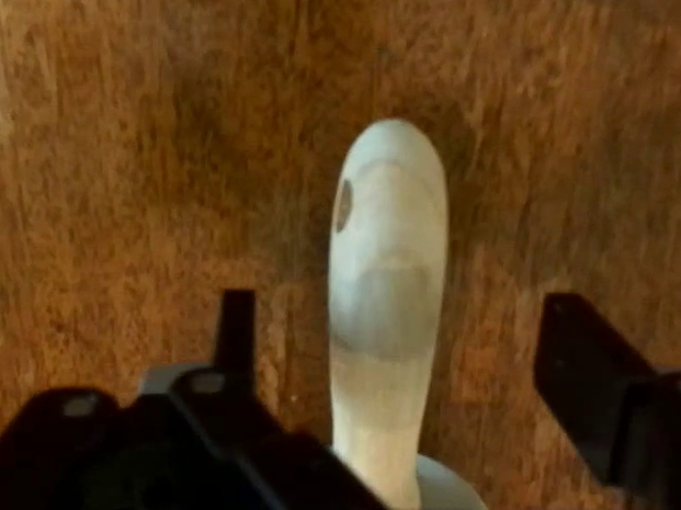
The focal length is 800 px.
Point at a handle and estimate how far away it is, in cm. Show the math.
Location: (390, 195)
Opposite edges: (329, 310), (438, 318)
Size in pixels = √((438 - 329)² + (318 - 310)²) = 109 px
Real size ≈ 2.1 cm
Distance = focal length × real size / size in pixels = 800 × 2.1 / 109 = 15.4 cm
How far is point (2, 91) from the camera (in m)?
0.176
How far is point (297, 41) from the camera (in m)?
0.173
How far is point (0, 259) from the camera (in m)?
0.191
